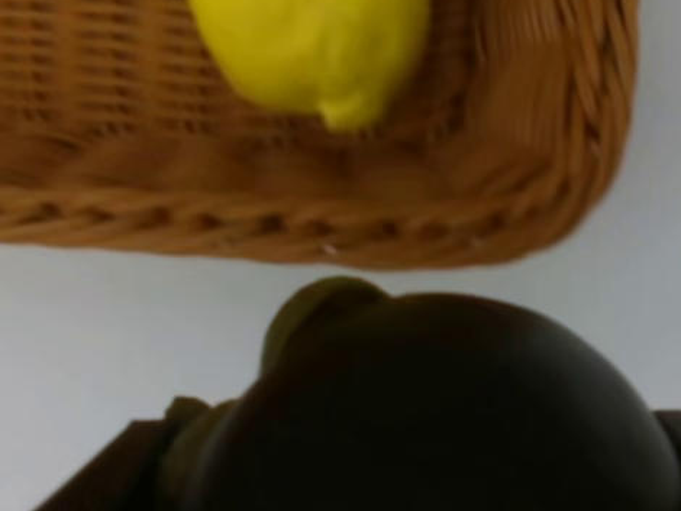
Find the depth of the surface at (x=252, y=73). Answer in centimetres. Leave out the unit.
21.6
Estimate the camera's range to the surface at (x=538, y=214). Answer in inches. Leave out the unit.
7.7
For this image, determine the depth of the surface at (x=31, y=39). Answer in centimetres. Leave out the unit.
26.1
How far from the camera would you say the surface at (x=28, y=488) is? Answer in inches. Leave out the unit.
10.8
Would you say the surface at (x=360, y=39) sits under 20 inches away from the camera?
yes
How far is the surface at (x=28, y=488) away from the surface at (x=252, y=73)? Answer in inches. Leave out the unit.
5.9
